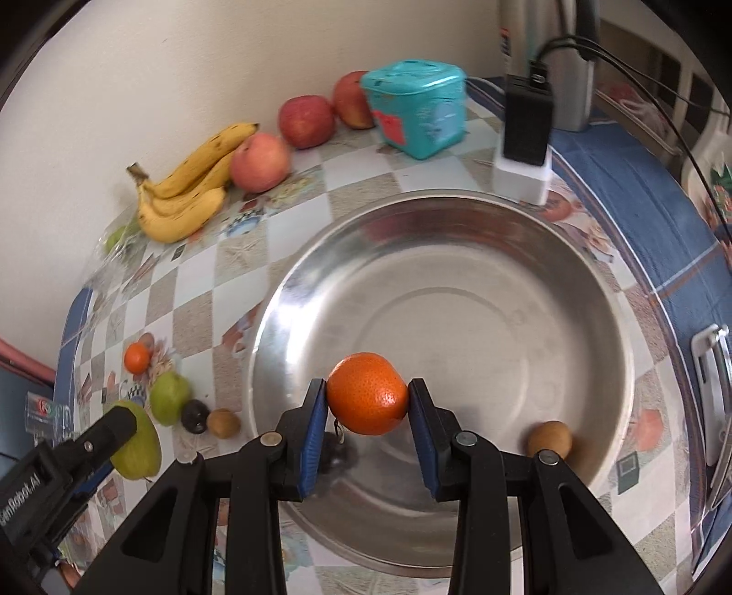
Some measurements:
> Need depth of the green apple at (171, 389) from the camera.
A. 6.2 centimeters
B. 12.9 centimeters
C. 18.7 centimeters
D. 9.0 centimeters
C
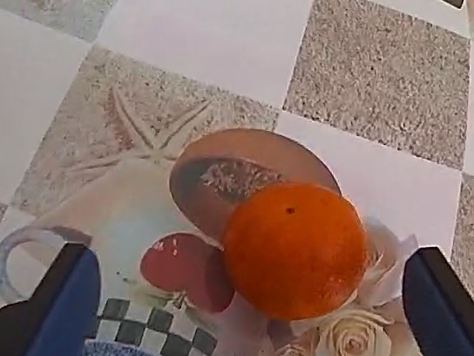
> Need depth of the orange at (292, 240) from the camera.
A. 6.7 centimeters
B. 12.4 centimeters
B
